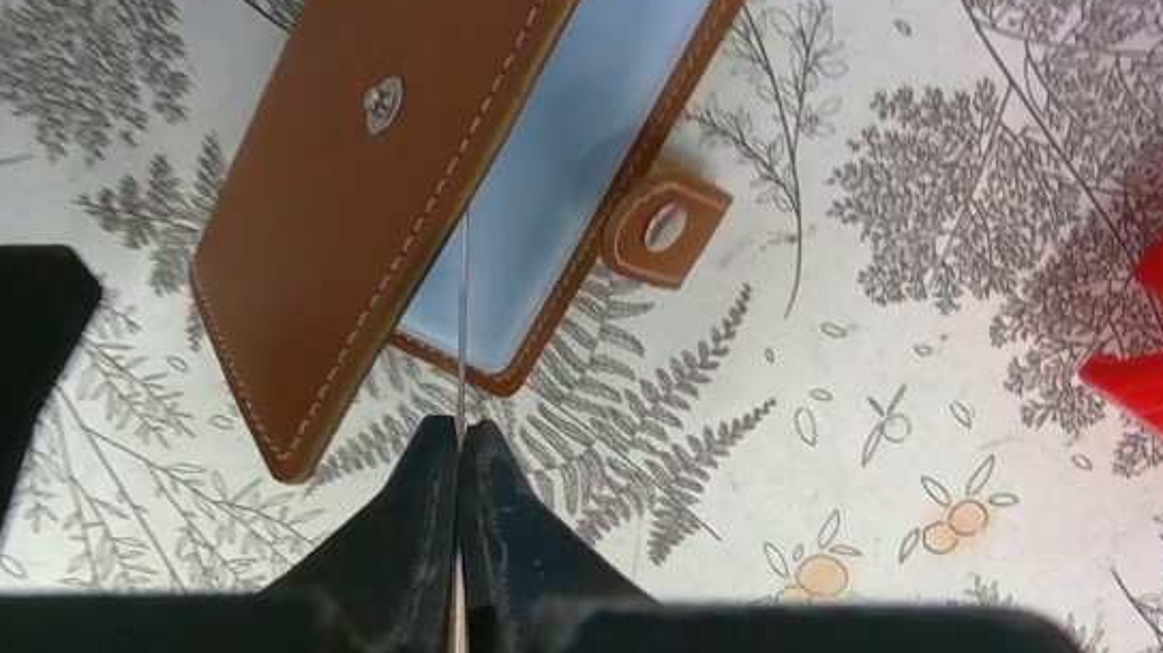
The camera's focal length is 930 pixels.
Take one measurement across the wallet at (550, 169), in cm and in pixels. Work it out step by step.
Real span ≈ 9.4 cm
Endpoints: (281, 53), (710, 239)
Span in the image = sqrt((710 - 281)^2 + (239 - 53)^2) = 468 px
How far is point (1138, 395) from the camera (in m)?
0.171
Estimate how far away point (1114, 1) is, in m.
0.183
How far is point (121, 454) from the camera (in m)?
0.217
